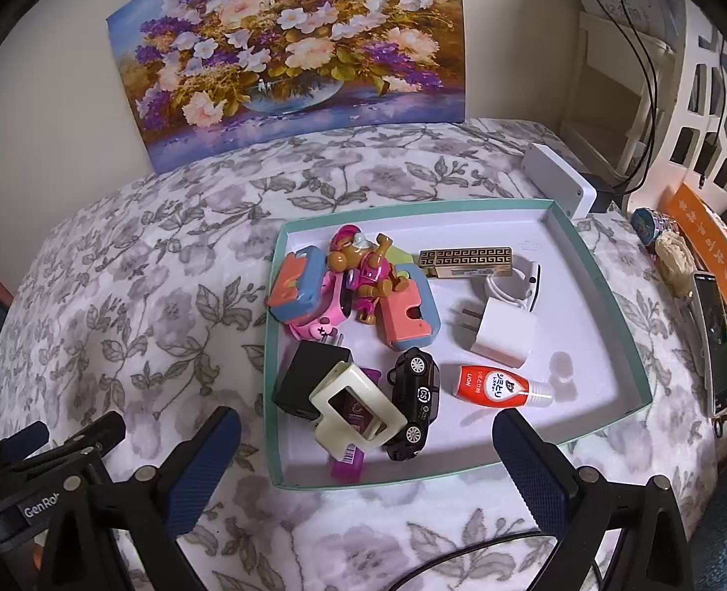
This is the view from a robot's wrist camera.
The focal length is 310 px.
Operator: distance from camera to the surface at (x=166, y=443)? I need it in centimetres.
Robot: 20cm
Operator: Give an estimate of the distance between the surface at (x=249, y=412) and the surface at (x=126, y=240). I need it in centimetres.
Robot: 37cm
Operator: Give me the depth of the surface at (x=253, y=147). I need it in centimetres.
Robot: 46cm
